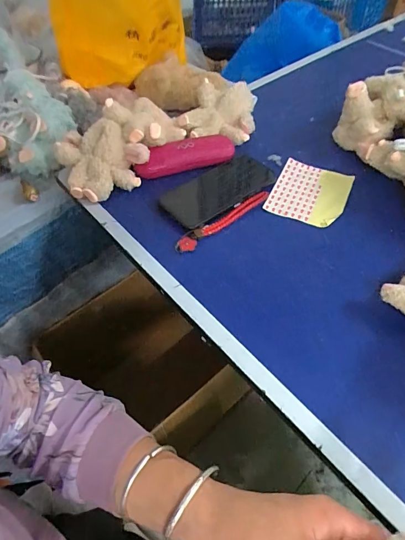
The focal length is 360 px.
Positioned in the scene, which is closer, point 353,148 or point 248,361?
point 248,361

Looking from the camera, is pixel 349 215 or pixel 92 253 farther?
pixel 92 253

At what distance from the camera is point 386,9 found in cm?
206.5

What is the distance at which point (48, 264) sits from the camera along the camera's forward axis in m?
0.579

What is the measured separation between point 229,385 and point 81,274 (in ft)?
1.105

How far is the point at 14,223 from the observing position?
20.40 inches

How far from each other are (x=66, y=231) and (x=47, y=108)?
0.194m

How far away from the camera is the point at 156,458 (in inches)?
11.47

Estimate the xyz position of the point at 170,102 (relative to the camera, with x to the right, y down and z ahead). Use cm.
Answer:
(-5.9, -30.5, 65.6)

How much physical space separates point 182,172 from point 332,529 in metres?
0.442

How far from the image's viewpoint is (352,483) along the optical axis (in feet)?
0.960

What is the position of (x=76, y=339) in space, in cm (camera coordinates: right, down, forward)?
(-26.2, 14.5, 74.8)

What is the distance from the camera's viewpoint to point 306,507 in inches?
9.57

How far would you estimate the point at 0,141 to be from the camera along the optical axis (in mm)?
558

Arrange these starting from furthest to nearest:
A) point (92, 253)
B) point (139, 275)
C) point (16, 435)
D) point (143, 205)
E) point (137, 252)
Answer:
point (139, 275) → point (92, 253) → point (143, 205) → point (137, 252) → point (16, 435)

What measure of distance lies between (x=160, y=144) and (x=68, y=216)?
0.177 meters

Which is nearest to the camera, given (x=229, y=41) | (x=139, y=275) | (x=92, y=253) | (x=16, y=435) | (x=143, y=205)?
(x=16, y=435)

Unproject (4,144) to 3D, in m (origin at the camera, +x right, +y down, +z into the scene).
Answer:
(-0.308, -0.196, 0.562)

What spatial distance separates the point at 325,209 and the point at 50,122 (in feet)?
1.389

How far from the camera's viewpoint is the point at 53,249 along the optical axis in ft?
1.873

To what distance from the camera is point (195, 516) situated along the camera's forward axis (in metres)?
0.248

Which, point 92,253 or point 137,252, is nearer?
point 137,252

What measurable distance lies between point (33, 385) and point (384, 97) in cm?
60.3
